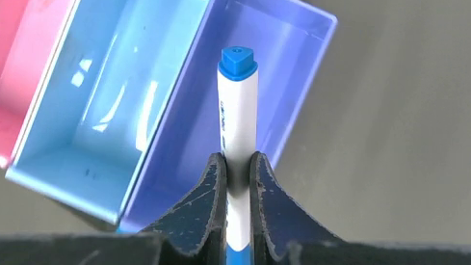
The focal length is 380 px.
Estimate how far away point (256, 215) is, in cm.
8.7
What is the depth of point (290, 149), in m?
0.304
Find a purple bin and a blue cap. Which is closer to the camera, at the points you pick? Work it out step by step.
Purple bin: at (288, 34), depth: about 29.2 cm
Blue cap: at (237, 64), depth: about 10.5 cm
Compare the depths: 10.5 < 29.2
Closer: blue cap
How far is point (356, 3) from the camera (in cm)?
29.4
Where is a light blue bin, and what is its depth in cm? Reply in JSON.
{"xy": [139, 10], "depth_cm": 29.1}
